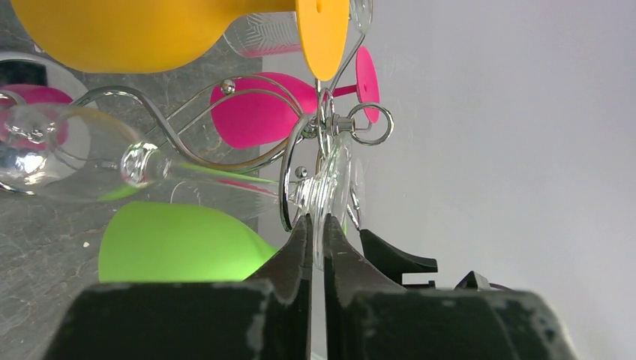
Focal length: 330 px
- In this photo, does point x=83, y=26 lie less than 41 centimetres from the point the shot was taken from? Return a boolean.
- true
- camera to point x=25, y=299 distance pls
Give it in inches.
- about 13.3 inches
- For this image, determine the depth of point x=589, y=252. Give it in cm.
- about 70.2 centimetres
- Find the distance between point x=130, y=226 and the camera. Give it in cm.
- about 22.4 centimetres
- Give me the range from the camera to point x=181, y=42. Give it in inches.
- about 7.2 inches
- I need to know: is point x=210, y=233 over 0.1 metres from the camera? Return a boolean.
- true
